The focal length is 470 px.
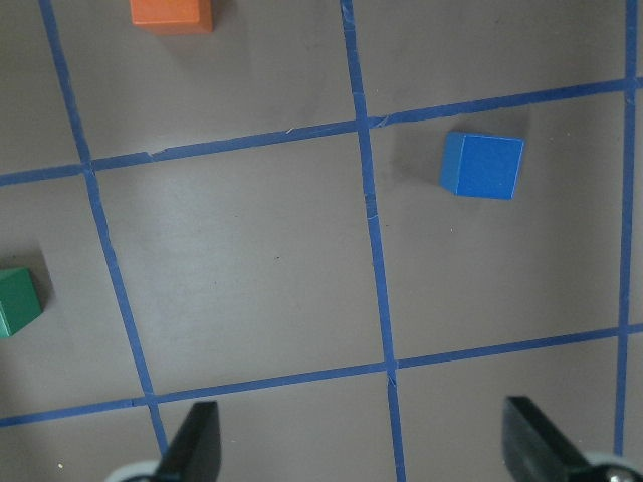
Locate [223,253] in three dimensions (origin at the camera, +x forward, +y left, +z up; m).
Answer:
(0.436, 0.093, -0.012)

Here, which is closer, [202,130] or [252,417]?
[202,130]

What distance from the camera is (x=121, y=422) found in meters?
0.481

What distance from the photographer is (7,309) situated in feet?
1.311

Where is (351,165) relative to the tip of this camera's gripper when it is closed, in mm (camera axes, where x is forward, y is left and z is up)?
(258, -13, 126)

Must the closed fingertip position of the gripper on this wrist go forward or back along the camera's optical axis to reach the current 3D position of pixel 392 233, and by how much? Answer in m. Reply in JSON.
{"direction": "forward", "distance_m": 0.275}

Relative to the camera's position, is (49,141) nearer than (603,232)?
Yes

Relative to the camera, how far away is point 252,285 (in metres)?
0.445

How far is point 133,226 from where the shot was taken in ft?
1.401

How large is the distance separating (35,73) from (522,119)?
1.375ft

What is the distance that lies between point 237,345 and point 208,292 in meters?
0.062

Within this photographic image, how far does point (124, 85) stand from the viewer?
1.295 feet

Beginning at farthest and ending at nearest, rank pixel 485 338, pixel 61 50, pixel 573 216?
pixel 485 338, pixel 573 216, pixel 61 50

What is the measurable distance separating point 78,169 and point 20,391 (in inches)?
9.43

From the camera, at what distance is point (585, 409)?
492 millimetres

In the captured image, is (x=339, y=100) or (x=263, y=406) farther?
(x=263, y=406)

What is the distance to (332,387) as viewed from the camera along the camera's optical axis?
47.7cm

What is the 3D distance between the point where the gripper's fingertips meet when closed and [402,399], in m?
0.347

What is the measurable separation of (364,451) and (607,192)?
13.93 inches

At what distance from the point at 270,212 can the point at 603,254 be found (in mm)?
319

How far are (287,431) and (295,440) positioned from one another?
0.014 metres

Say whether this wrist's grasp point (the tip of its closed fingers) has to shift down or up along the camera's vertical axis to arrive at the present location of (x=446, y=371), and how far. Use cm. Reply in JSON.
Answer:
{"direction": "down", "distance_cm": 7.5}

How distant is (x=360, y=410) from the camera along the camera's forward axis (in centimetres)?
48.5

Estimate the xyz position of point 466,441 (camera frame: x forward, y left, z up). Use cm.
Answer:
(49.9, -15.3, -21.4)

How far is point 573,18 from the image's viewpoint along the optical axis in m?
0.390

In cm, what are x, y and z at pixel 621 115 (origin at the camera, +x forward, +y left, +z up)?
(41.3, -26.4, 11.1)

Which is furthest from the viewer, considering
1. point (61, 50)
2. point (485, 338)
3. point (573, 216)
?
point (485, 338)
